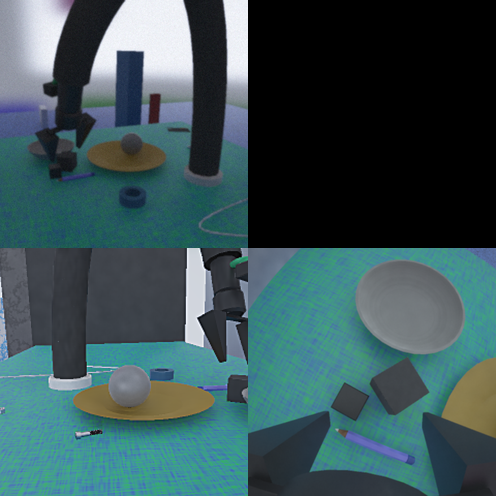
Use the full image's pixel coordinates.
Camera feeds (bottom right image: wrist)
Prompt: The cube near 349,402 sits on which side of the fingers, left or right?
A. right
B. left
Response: B

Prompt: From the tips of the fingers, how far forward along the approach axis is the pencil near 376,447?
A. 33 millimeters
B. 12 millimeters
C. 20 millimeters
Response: A

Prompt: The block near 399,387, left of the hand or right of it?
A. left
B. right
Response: B

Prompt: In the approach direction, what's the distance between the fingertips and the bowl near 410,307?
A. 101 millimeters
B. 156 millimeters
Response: A

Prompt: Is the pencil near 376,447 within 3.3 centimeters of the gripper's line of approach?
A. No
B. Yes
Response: A

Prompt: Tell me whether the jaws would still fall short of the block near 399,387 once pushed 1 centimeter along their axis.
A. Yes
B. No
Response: A

